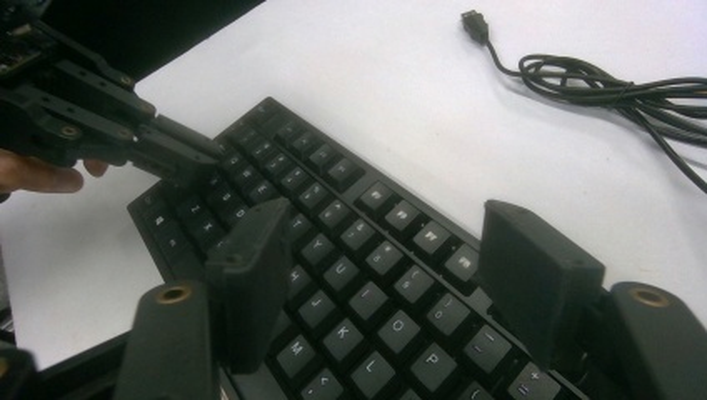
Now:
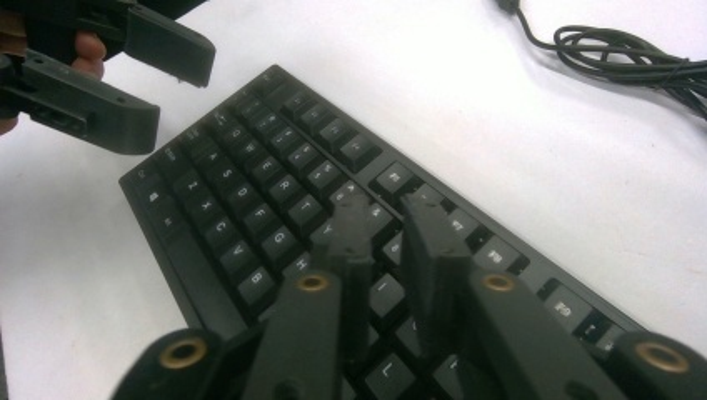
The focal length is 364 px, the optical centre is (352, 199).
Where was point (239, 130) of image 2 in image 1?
[237, 157]
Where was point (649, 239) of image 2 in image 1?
[604, 242]
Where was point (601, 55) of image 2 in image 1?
[560, 81]
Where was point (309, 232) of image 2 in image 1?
[300, 248]
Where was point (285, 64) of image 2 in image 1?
[279, 95]
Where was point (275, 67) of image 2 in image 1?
[269, 99]
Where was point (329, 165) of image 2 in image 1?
[318, 187]
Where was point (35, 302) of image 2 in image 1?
[50, 322]
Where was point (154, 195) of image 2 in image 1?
[159, 219]
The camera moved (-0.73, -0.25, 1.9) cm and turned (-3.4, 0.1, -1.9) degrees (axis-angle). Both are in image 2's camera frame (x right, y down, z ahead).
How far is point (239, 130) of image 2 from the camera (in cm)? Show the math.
Match in image 1: (237, 157)
Lens distortion: small
Corrected for the turn = (237, 157) rotated by (3.4, -0.1, 1.9) degrees = (237, 131)
Parallax in x = 237 - 239 = -2 px, too small to triangulate
Depth by eye ≈ 21.6 cm
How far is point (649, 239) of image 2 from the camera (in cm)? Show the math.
Match in image 1: (604, 242)
Lens distortion: small
Corrected for the turn = (604, 242) rotated by (3.4, -0.1, 1.9) degrees = (600, 228)
Parallax in x = 600 - 649 = -49 px
Pixels from centre = 600 - 352 = 248 px
Depth = (focal length · move right - pixels from centre · move ahead) / parallax = (364 · (-0.73) - 248 · 1.9) / (-49) = (-265.72 - 471.2) / (-49) = -736.92 / (-49) = 15.0 cm
